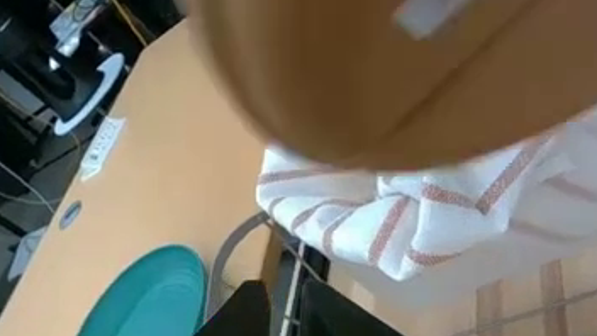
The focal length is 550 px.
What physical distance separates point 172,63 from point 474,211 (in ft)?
3.822

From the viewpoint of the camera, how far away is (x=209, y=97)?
1.022 metres

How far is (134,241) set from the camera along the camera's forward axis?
0.847 metres

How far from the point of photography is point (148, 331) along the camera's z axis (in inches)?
25.92

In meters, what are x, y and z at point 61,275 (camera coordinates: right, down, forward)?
(-0.435, 0.197, 0.949)

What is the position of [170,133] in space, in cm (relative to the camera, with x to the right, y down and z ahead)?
(-24.7, -6.7, 104.1)

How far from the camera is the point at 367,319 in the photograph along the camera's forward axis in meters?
0.088

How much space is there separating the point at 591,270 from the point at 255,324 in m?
0.361

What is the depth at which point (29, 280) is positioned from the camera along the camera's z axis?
104.0 centimetres

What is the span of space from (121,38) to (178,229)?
80.56 inches

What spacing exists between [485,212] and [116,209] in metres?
0.833

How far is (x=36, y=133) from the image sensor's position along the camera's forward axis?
3.769m

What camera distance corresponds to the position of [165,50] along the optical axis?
1441mm

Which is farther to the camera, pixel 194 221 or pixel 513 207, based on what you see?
pixel 194 221

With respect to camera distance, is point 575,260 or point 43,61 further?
point 43,61

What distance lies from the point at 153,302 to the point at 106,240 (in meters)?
0.273

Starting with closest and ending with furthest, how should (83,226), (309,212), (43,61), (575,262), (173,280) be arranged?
(309,212) → (575,262) → (173,280) → (83,226) → (43,61)

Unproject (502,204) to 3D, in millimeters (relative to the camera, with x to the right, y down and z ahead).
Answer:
(91, 17, 262)

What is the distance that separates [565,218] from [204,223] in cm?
52.5

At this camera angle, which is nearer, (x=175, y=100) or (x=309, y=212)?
(x=309, y=212)

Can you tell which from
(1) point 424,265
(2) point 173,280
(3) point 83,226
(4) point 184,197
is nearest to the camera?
(1) point 424,265

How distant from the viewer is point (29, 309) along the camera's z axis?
3.099 feet

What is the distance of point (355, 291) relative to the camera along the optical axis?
0.495m
